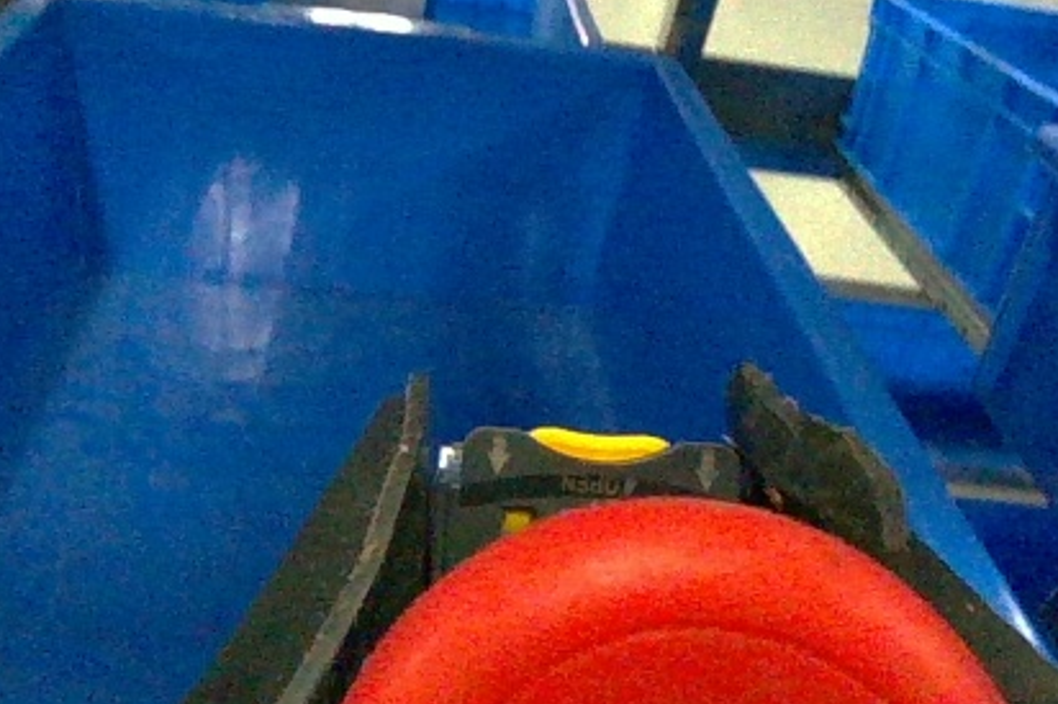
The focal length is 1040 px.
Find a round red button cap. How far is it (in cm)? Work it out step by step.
Position in the image: (638, 648)
Edges: (378, 647), (966, 647)
Size in the image = 966 - 378 = 588 px
Real size ≈ 3.5 cm
Distance = focal length · real size / size in the image = 1040 · 3.5 / 588 = 6.2 cm
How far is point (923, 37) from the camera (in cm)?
90.3
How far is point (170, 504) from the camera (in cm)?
47.4
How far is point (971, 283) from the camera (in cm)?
76.4
